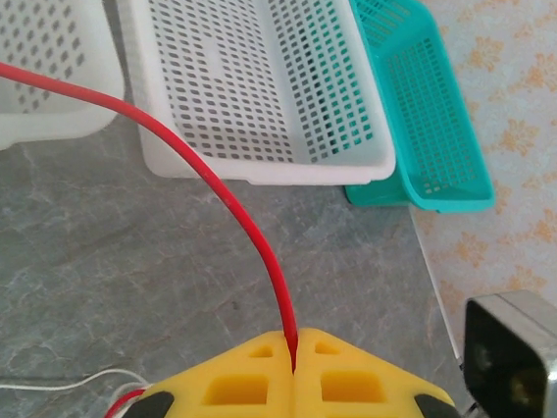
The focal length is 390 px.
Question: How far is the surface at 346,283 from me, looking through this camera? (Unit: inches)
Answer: 17.8 inches

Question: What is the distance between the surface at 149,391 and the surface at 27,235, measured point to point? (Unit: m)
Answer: 0.243 meters

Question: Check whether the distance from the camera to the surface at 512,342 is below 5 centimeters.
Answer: no

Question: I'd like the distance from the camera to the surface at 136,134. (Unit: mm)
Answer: 334 millimeters

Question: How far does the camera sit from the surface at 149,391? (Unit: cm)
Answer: 6.6 centimeters

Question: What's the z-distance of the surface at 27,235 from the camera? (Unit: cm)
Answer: 26.0 centimeters

